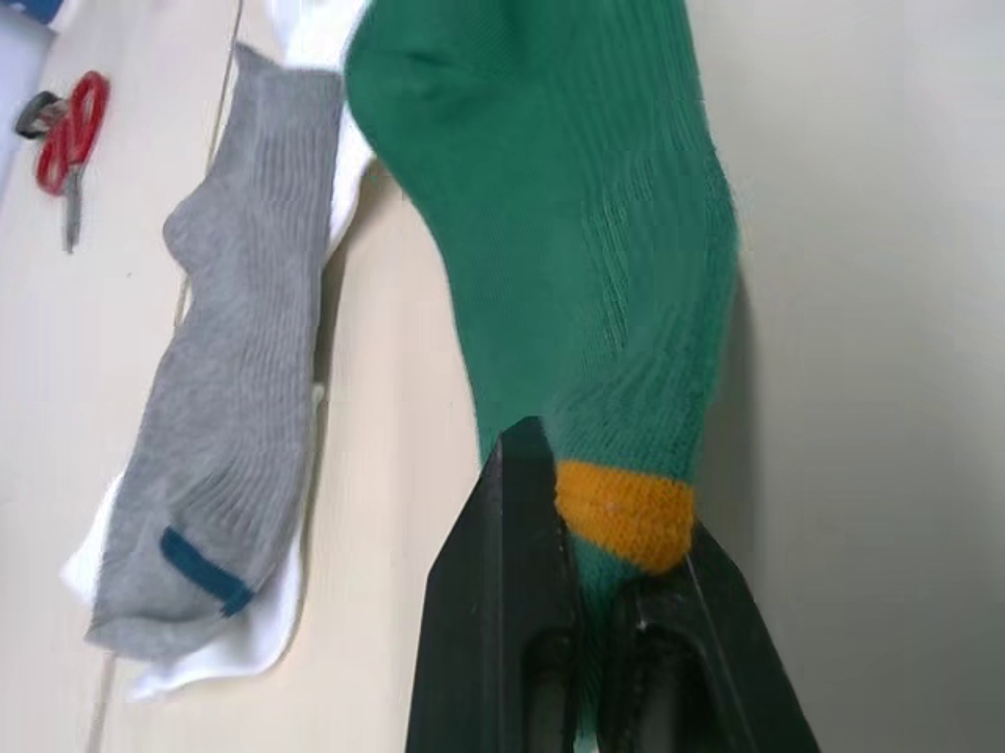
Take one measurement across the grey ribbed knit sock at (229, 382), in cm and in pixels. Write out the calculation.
Actual span ≈ 18.3 cm
Opposite edges: (178, 656), (288, 70)
Span in pixels = √((288 - 178)² + (656 - 70)²) = 596 px
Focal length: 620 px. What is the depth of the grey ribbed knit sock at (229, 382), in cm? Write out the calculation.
Distance = focal length × actual span / span in pixels = 620 × 18.3 / 596 = 19.0 cm
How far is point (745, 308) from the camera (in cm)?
10.9
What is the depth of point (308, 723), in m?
0.156
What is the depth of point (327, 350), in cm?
19.4
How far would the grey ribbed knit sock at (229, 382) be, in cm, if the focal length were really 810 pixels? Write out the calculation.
Distance = focal length × actual span / span in pixels = 810 × 18.3 / 596 = 24.9 cm
